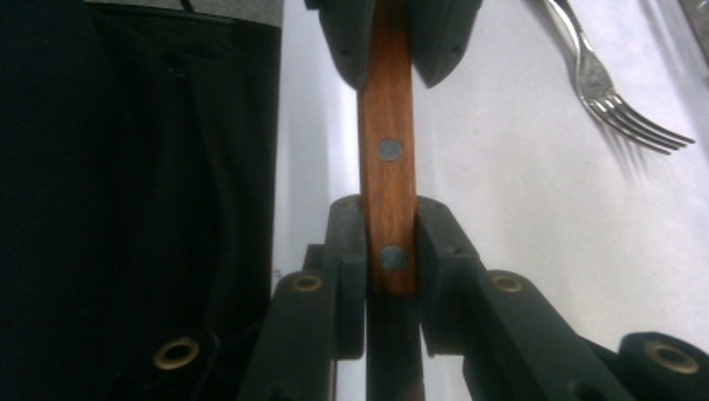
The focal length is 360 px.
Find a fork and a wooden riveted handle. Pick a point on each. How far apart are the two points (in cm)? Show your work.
Fork: pixel (611, 111), depth ≈ 18.0 cm
Wooden riveted handle: pixel (387, 172), depth ≈ 8.5 cm
Gap across the image ≈ 12.7 cm
Depth gap = 18.0 - 8.5 = 9.5 cm
Straight-line distance = sqrt(gap across the image^2 + depth gap^2) = sqrt(12.7^2 + 9.5^2) = 15.9 cm
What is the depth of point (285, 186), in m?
0.140
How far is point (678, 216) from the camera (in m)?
0.170
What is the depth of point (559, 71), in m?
0.186
